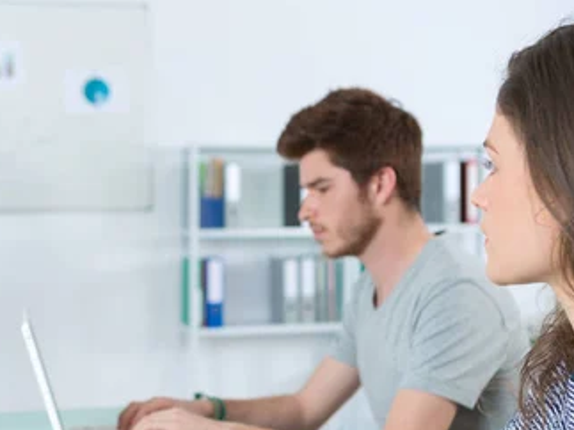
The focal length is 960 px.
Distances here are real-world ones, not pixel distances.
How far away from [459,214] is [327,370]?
224 cm

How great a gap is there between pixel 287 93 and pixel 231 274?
2.73 ft

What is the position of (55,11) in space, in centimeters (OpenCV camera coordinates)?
(-95, -83, 392)

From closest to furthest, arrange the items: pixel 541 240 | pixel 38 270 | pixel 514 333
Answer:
pixel 541 240
pixel 514 333
pixel 38 270

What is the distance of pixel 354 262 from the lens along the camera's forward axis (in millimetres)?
4063

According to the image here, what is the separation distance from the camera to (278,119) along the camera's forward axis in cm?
419

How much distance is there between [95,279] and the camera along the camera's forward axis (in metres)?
3.98

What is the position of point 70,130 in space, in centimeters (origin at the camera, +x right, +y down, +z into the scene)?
(-90, -35, 394)

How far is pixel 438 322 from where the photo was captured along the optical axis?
63.3 inches

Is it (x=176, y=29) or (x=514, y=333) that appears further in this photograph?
(x=176, y=29)

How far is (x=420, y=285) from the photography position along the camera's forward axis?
5.56 ft

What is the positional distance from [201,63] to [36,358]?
2769 mm

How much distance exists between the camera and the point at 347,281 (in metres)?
4.01

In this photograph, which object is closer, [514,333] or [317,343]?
[514,333]

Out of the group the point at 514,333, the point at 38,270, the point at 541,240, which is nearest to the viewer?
the point at 541,240

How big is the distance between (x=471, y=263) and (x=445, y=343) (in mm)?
213

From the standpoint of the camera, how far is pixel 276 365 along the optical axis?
422 centimetres

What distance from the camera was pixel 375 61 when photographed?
169 inches

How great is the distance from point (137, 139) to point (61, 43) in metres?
0.50

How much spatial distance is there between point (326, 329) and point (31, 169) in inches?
54.7

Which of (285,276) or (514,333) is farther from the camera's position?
(285,276)

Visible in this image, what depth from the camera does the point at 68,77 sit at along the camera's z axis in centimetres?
395

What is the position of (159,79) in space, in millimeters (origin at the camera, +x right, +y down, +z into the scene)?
(-538, -571, 4039)
